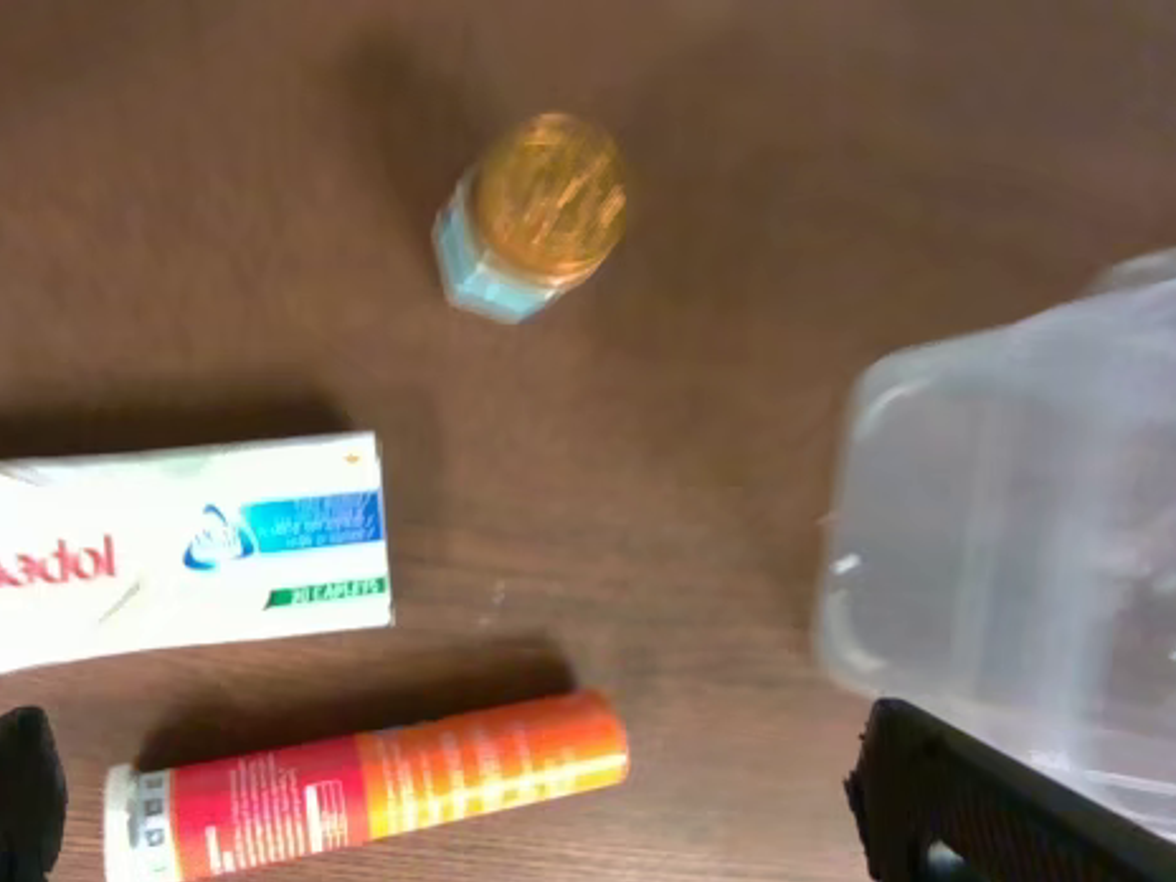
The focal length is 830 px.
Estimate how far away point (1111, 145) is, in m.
0.30
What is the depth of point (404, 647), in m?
0.24
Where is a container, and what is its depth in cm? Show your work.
Pixel: (229, 814)
Opposite edges: (106, 840), (626, 757)
Apparent size = √((626 − 106)² + (840 − 757)²) = 527 px
True size ≈ 13.7 cm
Distance from the camera = focal length × true size ÷ apparent size = 830 × 13.7 ÷ 527 = 21.6 cm
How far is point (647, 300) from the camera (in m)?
0.27
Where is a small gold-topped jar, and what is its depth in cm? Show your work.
Pixel: (533, 216)
Opposite edges: (476, 164), (587, 275)
Apparent size = √((587 − 476)² + (275 − 164)²) = 157 px
True size ≈ 3.9 cm
Distance from the camera = focal length × true size ÷ apparent size = 830 × 3.9 ÷ 157 = 20.6 cm
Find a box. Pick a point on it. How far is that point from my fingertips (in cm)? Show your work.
Where the fingertips would meet: pixel (458, 749), depth ≈ 9.5 cm
Box: pixel (95, 556), depth ≈ 20.1 cm
Ahead = object depth − fingertip depth = 20.1 − 9.5 = 10.6 cm
Right of the fingertips ≈ -9.0 cm
Down from the fingertips ≈ -1.0 cm
Distance = √(ahead² + right² + down²) = √(10.6² + (-9.0)² + (-1.0)²) = 13.9 cm
